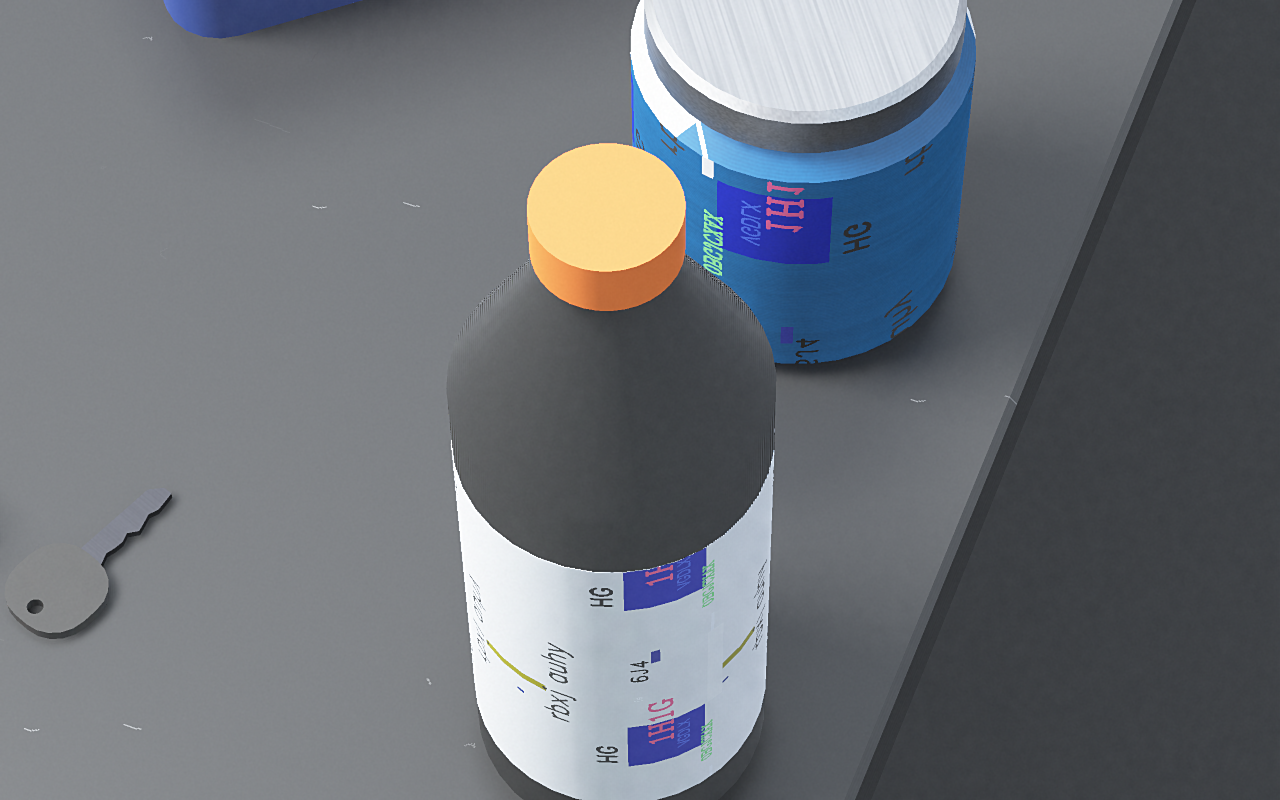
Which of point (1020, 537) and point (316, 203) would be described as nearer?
point (316, 203)

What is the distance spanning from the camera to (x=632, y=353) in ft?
2.334

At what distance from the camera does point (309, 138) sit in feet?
3.130

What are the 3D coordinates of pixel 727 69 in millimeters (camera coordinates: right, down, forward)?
(20, -75, 837)

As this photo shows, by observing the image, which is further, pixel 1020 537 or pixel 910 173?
pixel 1020 537

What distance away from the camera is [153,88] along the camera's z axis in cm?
96.3

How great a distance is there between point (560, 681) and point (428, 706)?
0.082 m

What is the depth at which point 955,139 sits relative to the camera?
0.866m

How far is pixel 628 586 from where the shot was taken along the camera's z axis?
0.751m

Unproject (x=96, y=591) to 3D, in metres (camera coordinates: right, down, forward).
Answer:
(-0.129, 0.045, 0.877)

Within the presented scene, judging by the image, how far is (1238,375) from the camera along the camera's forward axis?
1.631 meters

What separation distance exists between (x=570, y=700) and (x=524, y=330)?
0.355ft

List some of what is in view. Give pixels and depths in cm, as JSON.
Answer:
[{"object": "bottle", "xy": [614, 497], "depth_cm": 72.7}]

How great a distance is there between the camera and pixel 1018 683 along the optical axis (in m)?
1.547

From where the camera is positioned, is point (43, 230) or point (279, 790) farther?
point (43, 230)

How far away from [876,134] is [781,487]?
3.93 inches

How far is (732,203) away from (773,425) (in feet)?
0.389

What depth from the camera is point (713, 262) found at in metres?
0.881
